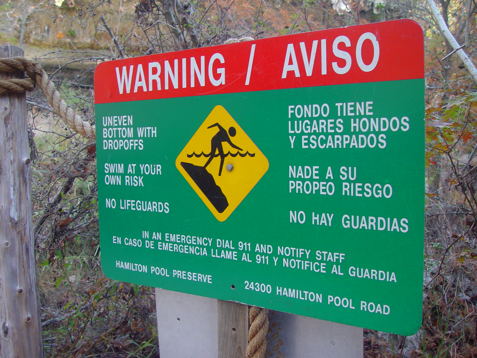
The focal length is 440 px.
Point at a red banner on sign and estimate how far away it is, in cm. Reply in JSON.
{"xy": [268, 64], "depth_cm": 75.2}
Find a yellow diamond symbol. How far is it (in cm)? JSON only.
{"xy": [221, 163], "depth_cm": 80.1}
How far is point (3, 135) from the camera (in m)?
0.985
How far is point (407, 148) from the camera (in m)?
0.657
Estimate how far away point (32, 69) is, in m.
1.006
